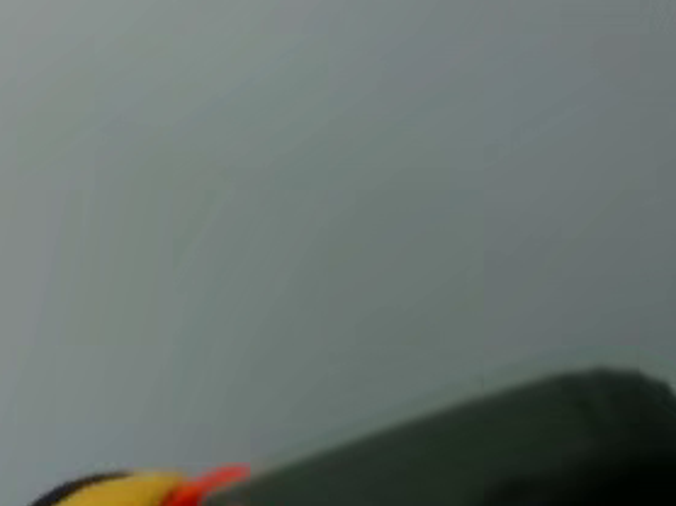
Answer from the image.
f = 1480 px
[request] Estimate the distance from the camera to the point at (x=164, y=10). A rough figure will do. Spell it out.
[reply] Fifty centimetres
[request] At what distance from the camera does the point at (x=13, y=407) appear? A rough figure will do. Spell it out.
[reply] Forty-seven centimetres
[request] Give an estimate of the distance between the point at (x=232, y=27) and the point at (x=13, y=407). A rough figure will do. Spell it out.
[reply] Fifteen centimetres
